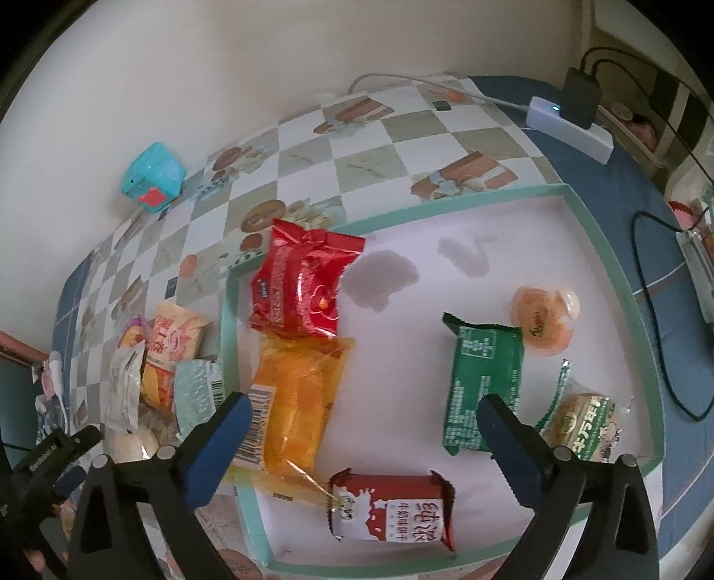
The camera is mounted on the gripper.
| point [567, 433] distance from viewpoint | 11.6 centimetres |
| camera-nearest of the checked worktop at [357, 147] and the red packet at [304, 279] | the red packet |
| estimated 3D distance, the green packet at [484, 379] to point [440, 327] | 5.2 centimetres |
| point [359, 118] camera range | 28.2 centimetres |
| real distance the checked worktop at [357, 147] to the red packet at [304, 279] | 19.2 centimetres |
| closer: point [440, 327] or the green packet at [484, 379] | the green packet at [484, 379] |
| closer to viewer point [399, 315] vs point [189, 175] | point [399, 315] |
